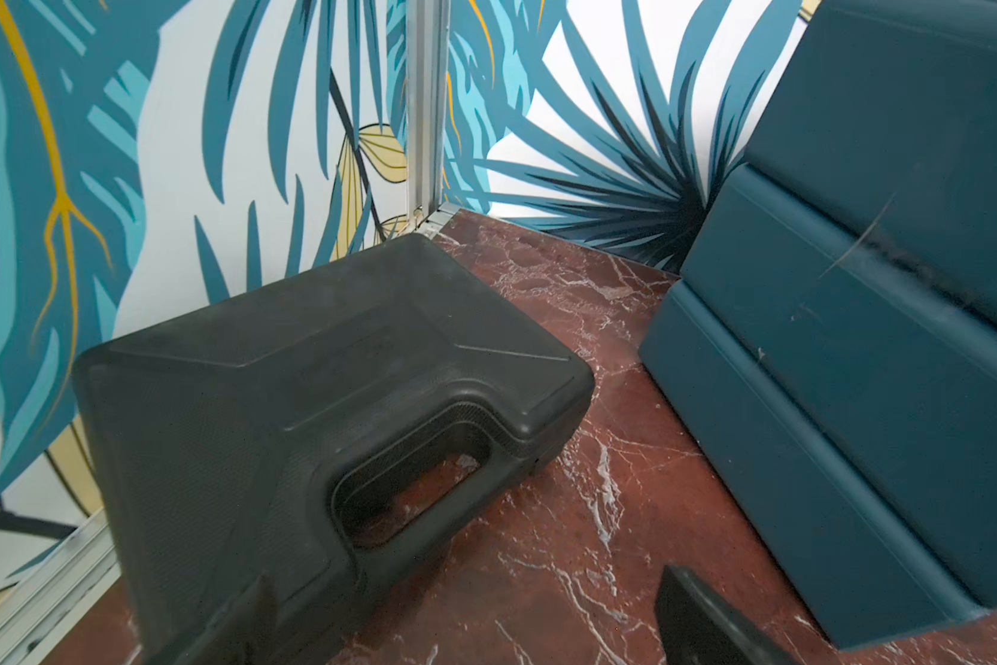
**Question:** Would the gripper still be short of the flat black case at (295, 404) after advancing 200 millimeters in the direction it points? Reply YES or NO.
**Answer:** NO

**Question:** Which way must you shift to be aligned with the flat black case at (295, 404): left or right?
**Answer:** left

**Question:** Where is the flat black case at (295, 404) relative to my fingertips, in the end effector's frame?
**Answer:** left 85 millimeters / down 23 millimeters / forward 107 millimeters

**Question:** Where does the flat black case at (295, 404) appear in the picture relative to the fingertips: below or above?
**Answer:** above

